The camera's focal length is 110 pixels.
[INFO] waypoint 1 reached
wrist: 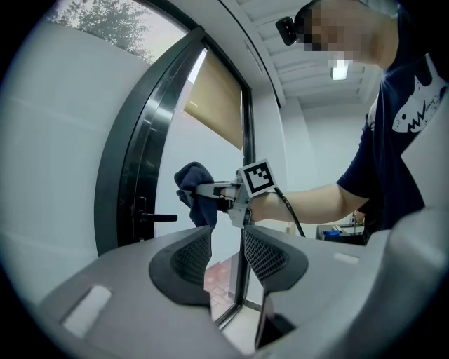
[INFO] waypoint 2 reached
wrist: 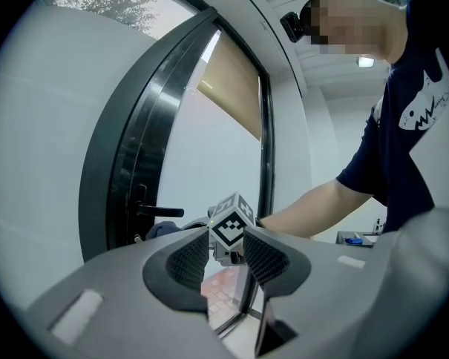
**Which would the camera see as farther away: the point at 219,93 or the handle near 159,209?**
The point at 219,93 is the more distant one.

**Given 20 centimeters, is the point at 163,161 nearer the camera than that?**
no

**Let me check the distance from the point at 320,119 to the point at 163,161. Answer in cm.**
177.1 centimeters or so.

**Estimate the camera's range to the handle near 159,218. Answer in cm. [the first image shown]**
Roughly 28.2 centimeters from the viewpoint.

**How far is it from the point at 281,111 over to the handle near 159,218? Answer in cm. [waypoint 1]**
It comes to 199.2 centimeters.

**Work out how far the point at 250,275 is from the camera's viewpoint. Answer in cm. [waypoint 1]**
It's about 78.1 centimeters away.

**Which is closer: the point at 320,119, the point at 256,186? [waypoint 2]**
The point at 256,186 is in front.

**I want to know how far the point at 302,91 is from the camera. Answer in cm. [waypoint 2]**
112.6 centimeters or so.

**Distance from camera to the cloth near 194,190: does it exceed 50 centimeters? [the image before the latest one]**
no

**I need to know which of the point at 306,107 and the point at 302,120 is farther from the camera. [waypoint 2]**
I'd go with the point at 306,107.

